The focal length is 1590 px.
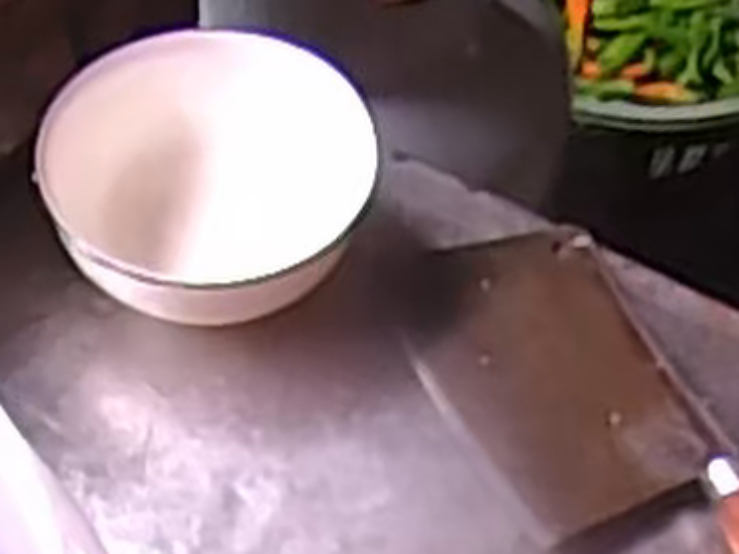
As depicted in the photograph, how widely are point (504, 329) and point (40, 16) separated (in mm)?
271

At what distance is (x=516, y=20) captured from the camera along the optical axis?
1.031 m

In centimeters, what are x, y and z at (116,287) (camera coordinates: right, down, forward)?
(-11.3, 0.5, 70.6)

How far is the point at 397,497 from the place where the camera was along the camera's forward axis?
0.676m

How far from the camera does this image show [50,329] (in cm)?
73.0

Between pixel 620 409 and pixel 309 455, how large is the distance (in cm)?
13.5

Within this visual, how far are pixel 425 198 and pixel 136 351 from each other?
0.160 meters

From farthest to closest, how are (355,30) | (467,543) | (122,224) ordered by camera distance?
1. (355,30)
2. (122,224)
3. (467,543)

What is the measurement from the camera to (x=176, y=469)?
0.681 metres

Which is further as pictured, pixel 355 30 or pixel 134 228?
pixel 355 30

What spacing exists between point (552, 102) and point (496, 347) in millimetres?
359

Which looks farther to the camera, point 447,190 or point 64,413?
point 447,190

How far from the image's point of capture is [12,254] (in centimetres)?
75.8

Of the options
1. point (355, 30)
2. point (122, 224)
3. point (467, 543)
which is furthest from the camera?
point (355, 30)

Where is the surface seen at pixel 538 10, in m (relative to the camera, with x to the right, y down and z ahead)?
(0.109, -0.173, 1.061)

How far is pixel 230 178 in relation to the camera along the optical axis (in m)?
0.717

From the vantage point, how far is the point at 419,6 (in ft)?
3.137

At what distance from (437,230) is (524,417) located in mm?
121

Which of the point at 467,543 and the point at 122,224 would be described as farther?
the point at 122,224

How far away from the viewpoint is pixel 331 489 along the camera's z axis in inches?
26.75

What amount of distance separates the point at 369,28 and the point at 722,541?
388 millimetres

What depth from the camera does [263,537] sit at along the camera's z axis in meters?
0.663

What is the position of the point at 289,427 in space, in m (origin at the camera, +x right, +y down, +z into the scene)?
(-0.035, 0.066, 0.697)
